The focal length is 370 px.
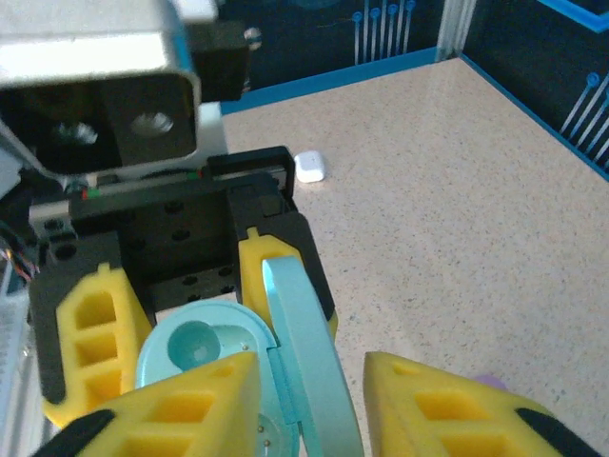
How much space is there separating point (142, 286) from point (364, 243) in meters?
0.384

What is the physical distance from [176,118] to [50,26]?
2.9 cm

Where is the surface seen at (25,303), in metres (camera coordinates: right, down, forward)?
(-0.361, 0.091, 0.473)

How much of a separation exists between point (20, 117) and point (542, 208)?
0.578 m

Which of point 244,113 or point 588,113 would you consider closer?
point 588,113

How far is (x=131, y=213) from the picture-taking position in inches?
4.86

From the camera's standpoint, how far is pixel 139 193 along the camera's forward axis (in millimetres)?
126

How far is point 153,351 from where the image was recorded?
103 millimetres

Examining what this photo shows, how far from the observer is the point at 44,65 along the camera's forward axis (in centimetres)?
6.9

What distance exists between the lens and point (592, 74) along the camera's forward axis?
0.537 m

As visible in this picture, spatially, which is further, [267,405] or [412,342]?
[412,342]

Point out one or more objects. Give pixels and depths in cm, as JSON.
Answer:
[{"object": "lid", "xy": [304, 353], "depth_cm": 7.7}]

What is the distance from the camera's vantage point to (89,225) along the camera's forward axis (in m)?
0.121

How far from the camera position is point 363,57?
77.8 centimetres

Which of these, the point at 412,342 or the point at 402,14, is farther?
the point at 402,14

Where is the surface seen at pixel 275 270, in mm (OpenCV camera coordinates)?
(-8, 10, 93)

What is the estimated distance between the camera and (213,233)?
0.143 metres

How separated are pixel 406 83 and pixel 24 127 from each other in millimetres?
735
